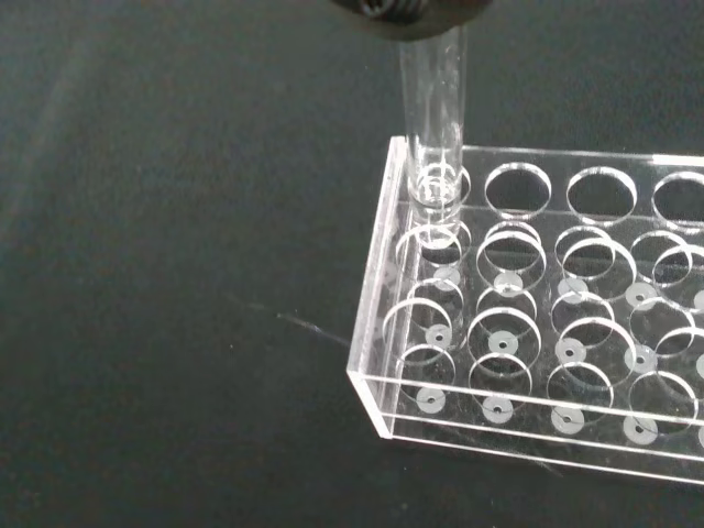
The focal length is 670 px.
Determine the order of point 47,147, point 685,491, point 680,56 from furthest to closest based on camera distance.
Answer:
point 47,147 > point 680,56 > point 685,491

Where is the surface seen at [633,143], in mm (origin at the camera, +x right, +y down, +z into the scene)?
(120, -53, 293)

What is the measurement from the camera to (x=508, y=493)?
0.235 metres

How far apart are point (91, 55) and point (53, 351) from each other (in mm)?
172

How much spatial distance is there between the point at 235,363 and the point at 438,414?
3.33 inches

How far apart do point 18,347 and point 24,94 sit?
14.9cm

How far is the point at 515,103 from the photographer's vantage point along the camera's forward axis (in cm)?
31.2

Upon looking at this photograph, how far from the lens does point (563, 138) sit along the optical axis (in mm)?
299

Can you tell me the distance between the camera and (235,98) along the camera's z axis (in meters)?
0.339

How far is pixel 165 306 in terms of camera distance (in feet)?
0.953

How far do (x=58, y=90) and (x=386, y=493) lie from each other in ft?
0.885

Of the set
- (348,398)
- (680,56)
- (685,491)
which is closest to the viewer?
(685,491)

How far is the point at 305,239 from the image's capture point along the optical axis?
295 mm

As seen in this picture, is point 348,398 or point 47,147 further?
point 47,147

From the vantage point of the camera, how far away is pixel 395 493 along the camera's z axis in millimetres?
241

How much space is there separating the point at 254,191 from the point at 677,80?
0.197 metres

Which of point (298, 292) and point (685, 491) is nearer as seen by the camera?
point (685, 491)

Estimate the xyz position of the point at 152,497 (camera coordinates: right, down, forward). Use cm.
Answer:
(-7.6, 8.7, 25.3)

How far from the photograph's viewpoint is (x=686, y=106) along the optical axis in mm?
297

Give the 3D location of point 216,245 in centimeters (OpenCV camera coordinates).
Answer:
(-6.2, -0.9, 30.1)

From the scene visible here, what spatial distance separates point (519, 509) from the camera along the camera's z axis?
0.233 m

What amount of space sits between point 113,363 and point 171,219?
7.1 centimetres
